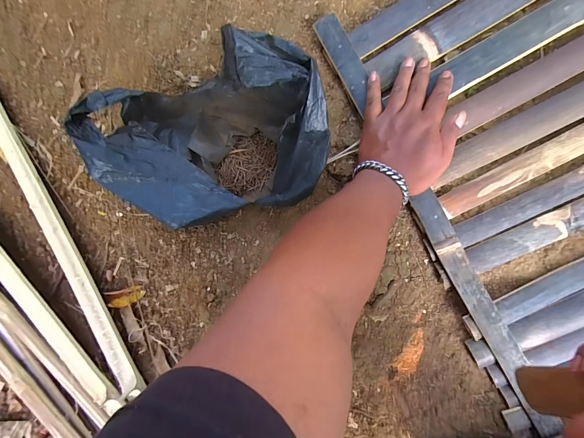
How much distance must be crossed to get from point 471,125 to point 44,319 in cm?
70.9

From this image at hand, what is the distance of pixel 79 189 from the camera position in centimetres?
44.4

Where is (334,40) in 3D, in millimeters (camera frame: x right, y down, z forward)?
(56, -234, 363)

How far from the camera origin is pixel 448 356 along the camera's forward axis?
40.1 centimetres

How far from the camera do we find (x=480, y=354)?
378 mm

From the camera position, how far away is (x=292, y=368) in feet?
0.43

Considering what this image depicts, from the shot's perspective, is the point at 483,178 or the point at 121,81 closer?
the point at 483,178

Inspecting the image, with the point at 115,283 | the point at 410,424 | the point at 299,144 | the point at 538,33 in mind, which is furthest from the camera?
the point at 115,283

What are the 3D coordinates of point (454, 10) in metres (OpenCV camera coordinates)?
(0.210, -0.270, 0.357)

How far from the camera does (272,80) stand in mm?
259

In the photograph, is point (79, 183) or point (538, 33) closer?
point (538, 33)

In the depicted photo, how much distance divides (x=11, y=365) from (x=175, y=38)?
580 millimetres

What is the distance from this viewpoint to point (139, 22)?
40.5 centimetres

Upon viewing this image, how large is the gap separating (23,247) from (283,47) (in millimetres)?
552

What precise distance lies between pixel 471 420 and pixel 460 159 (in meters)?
0.37

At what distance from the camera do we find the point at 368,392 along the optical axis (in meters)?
0.42

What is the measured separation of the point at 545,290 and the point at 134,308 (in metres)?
0.60

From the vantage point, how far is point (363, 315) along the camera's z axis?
41.0 centimetres

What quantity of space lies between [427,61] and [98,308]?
604 millimetres

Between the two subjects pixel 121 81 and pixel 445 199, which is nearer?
pixel 445 199

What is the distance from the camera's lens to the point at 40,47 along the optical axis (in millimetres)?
430

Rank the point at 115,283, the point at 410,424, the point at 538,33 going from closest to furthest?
the point at 538,33, the point at 410,424, the point at 115,283

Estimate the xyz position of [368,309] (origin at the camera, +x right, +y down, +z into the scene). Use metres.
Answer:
(0.113, 0.135, 0.411)
